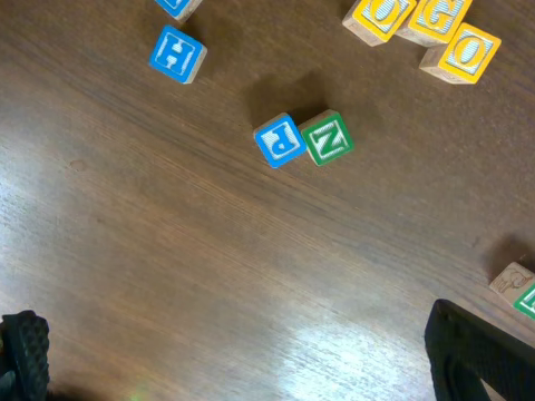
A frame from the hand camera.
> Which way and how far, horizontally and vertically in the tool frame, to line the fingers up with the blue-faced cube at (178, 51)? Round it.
left by 3 centimeters, up by 5 centimeters
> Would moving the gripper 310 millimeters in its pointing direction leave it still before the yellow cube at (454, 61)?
nope
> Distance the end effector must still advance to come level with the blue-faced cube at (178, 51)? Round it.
20 centimeters
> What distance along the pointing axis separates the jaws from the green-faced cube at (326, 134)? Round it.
19 centimeters
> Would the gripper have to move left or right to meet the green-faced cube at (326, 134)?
right
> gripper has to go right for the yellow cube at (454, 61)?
yep
